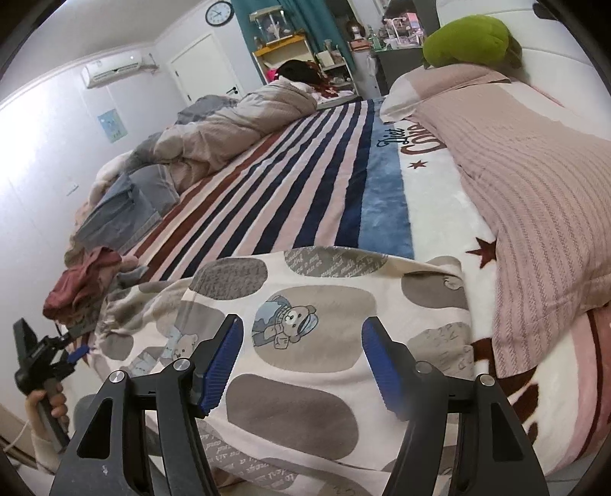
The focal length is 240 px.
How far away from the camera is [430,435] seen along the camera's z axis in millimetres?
42

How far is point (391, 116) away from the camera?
59.7 cm

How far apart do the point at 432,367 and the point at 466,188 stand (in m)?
0.30

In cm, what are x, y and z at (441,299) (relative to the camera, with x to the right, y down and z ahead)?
(11.2, 3.3, 16.3)

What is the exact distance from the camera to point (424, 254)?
231 mm

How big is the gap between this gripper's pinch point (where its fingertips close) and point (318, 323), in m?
0.07

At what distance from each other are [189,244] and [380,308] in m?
0.41

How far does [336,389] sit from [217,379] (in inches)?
4.05

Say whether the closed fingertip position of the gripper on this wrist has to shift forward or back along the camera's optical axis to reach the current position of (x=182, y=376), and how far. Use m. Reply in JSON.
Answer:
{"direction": "back", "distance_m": 0.062}

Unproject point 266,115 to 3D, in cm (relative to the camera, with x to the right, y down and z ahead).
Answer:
(-16.0, -64.7, 91.0)

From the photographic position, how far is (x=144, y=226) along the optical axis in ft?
2.04

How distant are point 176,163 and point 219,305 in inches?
30.34

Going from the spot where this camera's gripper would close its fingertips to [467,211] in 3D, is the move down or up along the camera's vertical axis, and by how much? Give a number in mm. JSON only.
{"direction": "up", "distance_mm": 97}

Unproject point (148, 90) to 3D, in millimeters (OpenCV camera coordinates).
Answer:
(-2086, -2291, 2048)

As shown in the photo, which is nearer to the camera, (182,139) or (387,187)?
(387,187)

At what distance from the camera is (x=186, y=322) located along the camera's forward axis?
0.822 feet

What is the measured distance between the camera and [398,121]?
58.3 cm

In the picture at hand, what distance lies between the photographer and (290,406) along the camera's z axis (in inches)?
5.92

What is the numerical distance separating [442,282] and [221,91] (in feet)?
11.79

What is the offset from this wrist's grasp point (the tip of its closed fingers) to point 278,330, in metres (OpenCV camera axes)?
(-0.022, 0.028, 0.074)

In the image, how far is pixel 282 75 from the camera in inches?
60.36

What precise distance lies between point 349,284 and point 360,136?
0.53m

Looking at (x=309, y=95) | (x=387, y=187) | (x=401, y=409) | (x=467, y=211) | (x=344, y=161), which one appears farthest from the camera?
(x=309, y=95)

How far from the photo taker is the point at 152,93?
2122 mm

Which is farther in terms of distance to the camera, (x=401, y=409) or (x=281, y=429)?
(x=281, y=429)

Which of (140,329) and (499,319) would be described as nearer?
(499,319)

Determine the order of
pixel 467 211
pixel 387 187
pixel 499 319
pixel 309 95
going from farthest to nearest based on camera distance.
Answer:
pixel 309 95 > pixel 387 187 > pixel 467 211 > pixel 499 319
